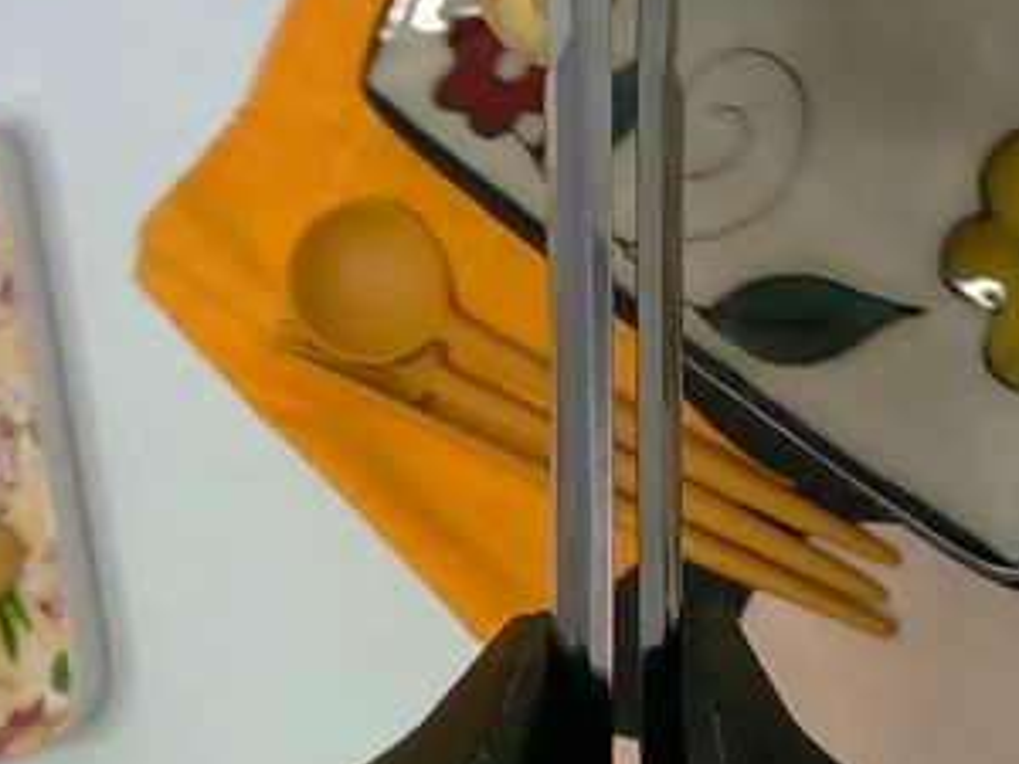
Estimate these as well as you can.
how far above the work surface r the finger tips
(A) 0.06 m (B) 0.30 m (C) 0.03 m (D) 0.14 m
D
